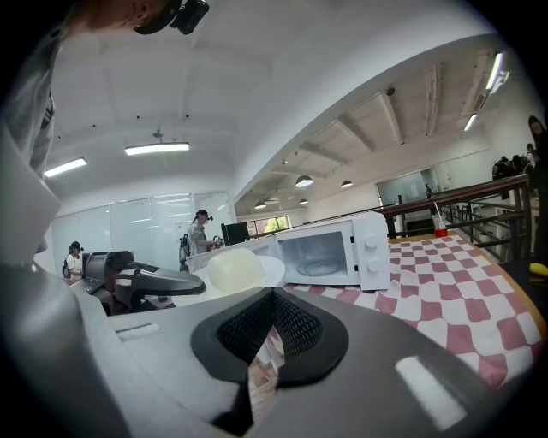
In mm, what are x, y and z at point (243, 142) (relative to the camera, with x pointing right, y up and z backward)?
(-707, 1827, -2669)

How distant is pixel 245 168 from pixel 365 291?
2994 mm

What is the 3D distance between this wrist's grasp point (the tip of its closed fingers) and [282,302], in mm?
24

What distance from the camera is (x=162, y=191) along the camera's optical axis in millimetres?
2532

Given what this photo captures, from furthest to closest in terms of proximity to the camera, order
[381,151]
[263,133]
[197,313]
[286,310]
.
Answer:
[381,151] → [263,133] → [286,310] → [197,313]

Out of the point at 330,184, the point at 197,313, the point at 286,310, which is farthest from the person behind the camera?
the point at 330,184

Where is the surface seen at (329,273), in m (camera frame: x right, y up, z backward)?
(0.227, -0.214, -0.491)

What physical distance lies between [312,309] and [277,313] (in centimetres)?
3.7

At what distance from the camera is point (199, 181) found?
120.61 inches

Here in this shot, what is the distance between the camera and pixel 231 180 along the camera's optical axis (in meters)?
3.544

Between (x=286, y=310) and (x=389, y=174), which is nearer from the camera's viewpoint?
(x=286, y=310)

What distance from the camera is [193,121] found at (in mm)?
2182

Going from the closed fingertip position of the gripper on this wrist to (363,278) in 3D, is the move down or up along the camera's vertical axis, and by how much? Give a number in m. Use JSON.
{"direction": "down", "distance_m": 0.134}

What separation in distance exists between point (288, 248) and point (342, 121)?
410.7cm

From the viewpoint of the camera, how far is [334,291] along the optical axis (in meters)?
0.427

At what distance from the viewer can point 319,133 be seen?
10.920 ft

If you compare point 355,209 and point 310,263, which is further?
point 355,209

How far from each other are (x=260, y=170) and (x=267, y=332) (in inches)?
98.20

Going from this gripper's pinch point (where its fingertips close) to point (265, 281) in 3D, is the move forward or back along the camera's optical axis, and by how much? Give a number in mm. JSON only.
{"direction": "forward", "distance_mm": 58}

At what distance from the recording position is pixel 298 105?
53.80 inches

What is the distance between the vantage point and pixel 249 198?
17.519ft

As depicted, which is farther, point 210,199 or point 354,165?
point 354,165

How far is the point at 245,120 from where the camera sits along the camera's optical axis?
95.18 inches

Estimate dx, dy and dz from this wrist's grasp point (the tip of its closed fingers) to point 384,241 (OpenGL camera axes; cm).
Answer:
(32.9, -0.6, -20.5)

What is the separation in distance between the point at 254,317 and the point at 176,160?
157.49 inches

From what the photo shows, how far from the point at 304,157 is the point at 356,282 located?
462.7 cm

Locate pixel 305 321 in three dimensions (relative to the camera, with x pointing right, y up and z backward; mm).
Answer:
(19, -63, -68)
